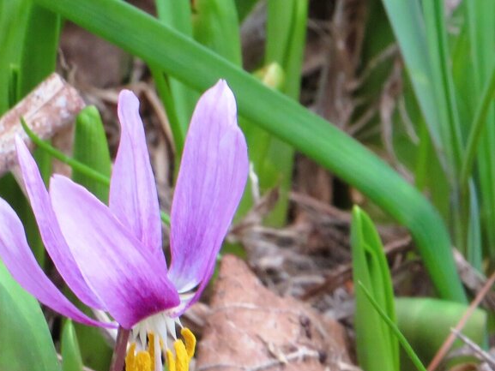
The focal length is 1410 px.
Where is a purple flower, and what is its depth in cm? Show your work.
Position in the image: (133, 240)
Edges: (99, 325), (220, 80)
Size in pixels = √((220 - 99)² + (325 - 80)²) = 273 px
Real size ≈ 6.0 cm
Distance from the camera = focal length × real size / size in pixels = 1410 × 6.0 / 273 = 31.0 cm
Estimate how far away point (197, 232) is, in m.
0.315
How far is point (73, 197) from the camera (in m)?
0.289
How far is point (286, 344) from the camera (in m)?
0.515
